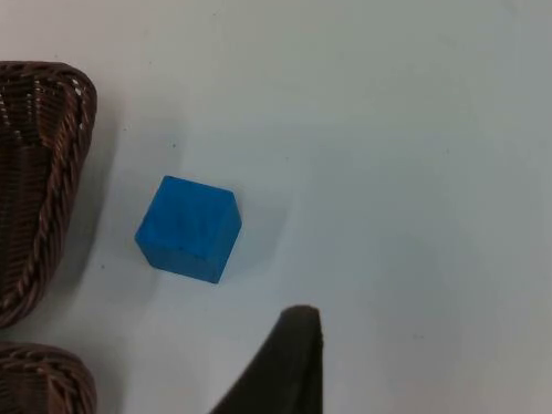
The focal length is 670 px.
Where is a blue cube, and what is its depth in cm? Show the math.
Position in the image: (191, 223)
Endpoints: (144, 217), (235, 240)
Apparent size = sqrt((235 - 144)**2 + (240 - 217)**2) = 94 px
True size ~ 6.5 cm
Depth = focal length * true size / apparent size = 670 * 6.5 / 94 = 46.3 cm
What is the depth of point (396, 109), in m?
0.547
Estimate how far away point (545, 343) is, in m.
0.448
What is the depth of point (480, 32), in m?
0.592
